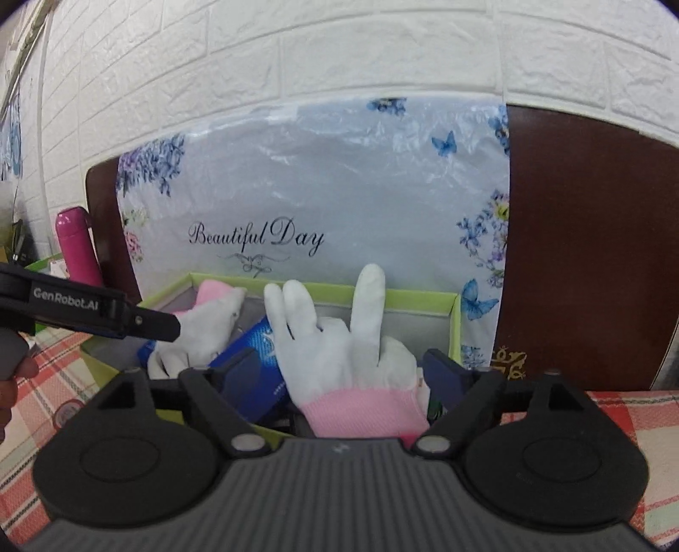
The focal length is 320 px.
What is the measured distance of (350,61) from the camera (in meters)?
0.23

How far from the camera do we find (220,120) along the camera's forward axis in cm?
27.9

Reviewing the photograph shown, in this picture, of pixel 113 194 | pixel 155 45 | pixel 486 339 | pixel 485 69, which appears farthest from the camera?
pixel 113 194

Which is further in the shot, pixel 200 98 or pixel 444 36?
pixel 200 98

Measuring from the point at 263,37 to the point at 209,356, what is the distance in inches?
11.94

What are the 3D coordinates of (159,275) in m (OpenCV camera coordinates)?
(-0.248, -0.001, 0.384)

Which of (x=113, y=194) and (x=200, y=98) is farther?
(x=113, y=194)

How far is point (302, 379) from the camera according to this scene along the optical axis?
18.5 cm

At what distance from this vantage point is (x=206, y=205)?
1.017ft

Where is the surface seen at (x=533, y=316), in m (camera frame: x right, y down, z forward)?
(0.162, 0.034, 0.229)

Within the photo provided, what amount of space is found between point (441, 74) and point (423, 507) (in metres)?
0.27

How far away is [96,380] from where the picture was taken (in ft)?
0.63

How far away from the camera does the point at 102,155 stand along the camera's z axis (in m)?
0.40

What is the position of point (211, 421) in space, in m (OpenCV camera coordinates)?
(-0.030, 0.033, 0.063)

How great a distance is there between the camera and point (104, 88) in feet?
1.14

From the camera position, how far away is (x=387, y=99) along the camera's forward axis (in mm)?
219

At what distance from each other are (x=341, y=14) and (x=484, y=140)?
0.17 metres

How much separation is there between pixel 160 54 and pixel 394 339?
0.45 metres

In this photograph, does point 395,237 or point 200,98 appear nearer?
point 395,237

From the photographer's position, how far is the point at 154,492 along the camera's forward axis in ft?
0.12

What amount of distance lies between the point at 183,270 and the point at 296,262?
17.0 cm

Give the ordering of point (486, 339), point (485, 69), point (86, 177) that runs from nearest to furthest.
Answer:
point (485, 69) < point (486, 339) < point (86, 177)

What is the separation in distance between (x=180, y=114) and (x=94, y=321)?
0.997 ft
